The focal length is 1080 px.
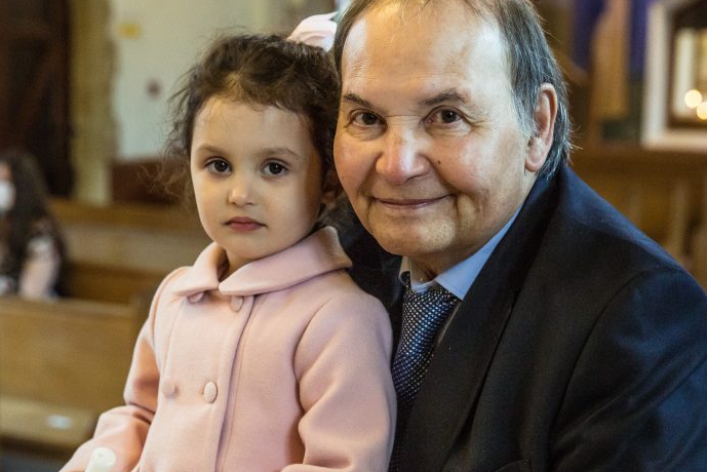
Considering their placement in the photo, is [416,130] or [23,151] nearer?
[416,130]

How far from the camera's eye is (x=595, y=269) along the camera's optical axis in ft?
4.15

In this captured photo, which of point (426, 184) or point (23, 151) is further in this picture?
point (23, 151)

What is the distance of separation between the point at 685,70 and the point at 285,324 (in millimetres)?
13895

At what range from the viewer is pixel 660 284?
1.22 m

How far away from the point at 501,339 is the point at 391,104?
0.32m

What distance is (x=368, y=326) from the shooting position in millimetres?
1416

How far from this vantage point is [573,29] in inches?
544

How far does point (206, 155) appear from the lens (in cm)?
144

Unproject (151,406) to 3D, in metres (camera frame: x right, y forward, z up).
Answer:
(-0.31, 1.64, -0.26)

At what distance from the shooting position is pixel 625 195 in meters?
7.87

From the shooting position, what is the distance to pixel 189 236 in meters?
5.45

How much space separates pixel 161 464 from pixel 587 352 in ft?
1.94

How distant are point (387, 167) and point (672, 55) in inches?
546

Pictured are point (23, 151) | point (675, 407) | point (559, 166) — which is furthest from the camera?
point (23, 151)

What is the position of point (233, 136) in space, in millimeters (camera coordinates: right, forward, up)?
(-155, 1405, 128)

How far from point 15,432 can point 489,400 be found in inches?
118

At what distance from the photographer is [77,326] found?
12.4 ft

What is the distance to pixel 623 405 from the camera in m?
1.19

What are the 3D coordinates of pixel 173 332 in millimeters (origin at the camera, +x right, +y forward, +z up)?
(-252, 1521, -136)

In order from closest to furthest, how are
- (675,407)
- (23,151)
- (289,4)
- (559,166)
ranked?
(675,407)
(559,166)
(23,151)
(289,4)

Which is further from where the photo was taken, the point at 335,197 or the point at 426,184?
the point at 335,197

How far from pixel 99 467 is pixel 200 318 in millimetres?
241
